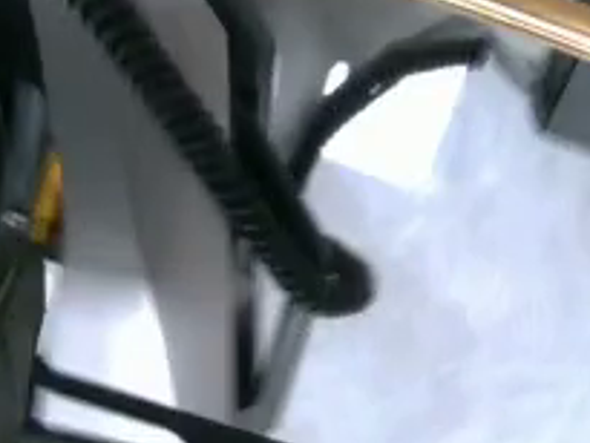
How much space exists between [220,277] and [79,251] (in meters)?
0.064

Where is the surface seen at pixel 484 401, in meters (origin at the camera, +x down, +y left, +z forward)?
(0.140, -0.148, 0.718)

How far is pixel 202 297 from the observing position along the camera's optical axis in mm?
441

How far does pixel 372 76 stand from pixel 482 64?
0.222 feet

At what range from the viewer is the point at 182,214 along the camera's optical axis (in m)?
0.423

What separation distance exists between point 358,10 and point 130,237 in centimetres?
23.0

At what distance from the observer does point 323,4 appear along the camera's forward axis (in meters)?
0.576

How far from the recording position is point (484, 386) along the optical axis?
710 mm

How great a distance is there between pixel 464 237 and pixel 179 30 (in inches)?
12.35

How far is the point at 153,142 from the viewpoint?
406 mm

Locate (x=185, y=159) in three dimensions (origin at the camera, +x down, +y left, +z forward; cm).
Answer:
(-2.6, 4.6, 41.0)

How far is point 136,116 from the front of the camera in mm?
401

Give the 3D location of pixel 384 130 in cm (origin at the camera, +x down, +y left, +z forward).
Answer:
(-5.8, -5.8, 61.4)

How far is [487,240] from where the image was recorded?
64.5cm

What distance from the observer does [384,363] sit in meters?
0.708

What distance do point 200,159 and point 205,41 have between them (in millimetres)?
49

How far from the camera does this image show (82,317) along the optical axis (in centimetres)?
45.0

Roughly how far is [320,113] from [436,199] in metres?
0.098
